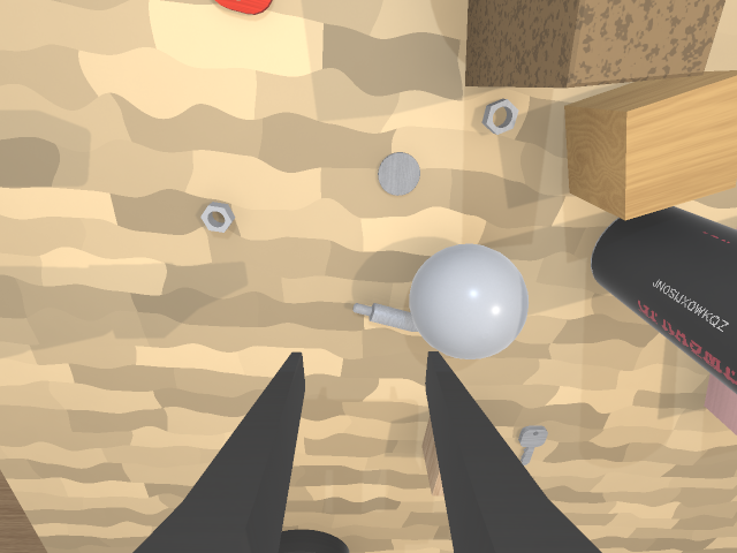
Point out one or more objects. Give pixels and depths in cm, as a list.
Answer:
- ball [469,301]: 15.4 cm
- plug [387,316]: 20.5 cm
- nut [213,222]: 18.2 cm
- block [653,143]: 13.5 cm
- coin [399,173]: 17.7 cm
- key [531,440]: 27.1 cm

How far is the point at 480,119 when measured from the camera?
0.169 meters

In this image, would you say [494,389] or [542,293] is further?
[494,389]

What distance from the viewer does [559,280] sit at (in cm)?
21.1

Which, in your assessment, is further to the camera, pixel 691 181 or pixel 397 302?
pixel 397 302

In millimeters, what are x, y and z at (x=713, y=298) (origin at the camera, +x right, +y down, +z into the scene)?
(128, 8, 135)

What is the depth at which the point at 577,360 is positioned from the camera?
0.241 metres

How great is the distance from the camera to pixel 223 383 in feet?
0.775

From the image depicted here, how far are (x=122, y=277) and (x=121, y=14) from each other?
0.402 feet

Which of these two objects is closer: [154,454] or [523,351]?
[523,351]

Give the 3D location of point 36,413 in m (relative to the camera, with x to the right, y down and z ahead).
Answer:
(-0.220, 0.090, 0.241)

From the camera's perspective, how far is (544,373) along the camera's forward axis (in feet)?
0.804

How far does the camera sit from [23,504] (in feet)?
0.932

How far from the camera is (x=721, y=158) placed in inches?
5.48

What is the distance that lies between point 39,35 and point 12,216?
0.285 feet

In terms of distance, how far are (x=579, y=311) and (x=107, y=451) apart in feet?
1.097

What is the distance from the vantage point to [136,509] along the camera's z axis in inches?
11.57

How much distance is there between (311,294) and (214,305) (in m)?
0.056
